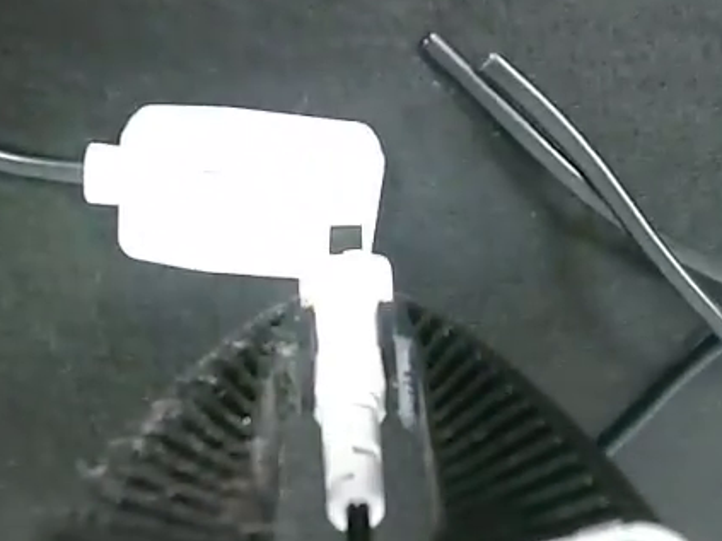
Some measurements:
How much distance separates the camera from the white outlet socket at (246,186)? Approximately 15.1 cm.
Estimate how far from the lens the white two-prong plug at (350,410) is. Approximately 12.5 cm.
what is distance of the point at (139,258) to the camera Approximately 15.9 cm.
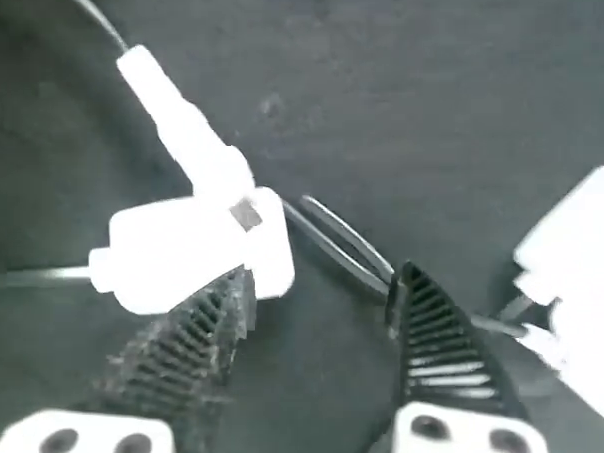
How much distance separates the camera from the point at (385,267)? Approximately 16.3 cm.
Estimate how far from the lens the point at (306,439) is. Approximately 19.1 cm.
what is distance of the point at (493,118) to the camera Approximately 16.3 cm.
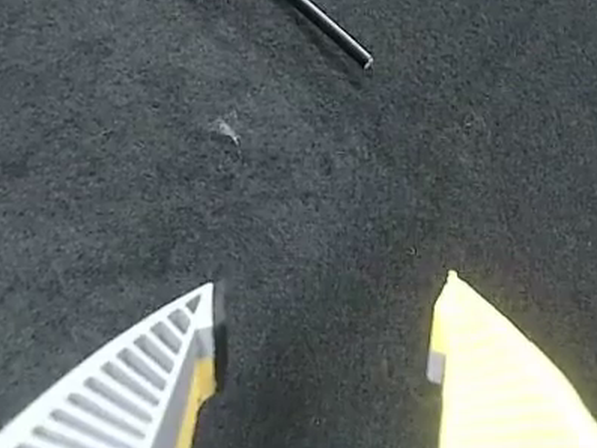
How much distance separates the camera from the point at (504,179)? Approximately 22.7 cm.
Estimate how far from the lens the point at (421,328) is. Approximately 19.6 cm.
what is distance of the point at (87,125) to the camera Approximately 18.9 cm.
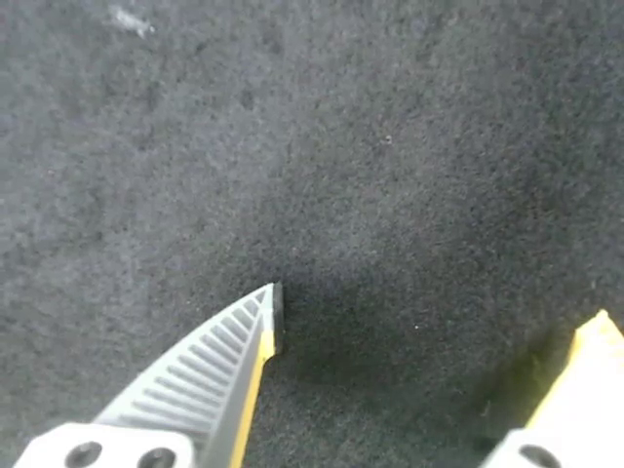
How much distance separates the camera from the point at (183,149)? Approximately 10.8 cm.
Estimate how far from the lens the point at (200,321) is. Approximately 11.3 cm.
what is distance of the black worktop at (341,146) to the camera Approximately 10.9 cm.
